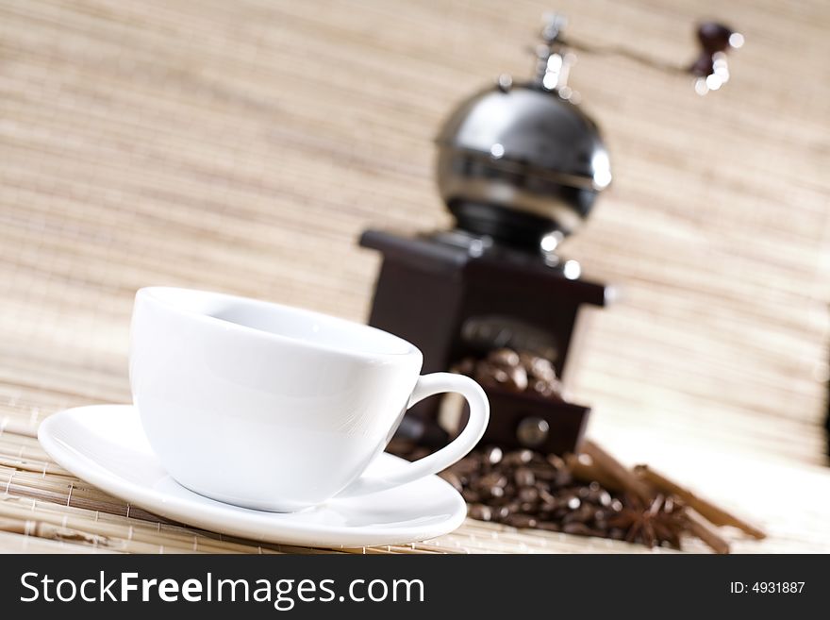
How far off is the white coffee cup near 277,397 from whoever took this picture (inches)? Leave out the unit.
21.5
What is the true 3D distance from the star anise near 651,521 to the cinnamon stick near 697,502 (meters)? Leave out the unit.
0.035
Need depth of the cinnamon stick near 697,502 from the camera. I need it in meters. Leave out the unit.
0.720
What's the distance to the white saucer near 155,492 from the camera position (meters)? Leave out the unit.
0.541
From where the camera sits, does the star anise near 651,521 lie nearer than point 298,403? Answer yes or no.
no
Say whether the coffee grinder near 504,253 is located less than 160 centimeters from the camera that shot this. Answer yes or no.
yes
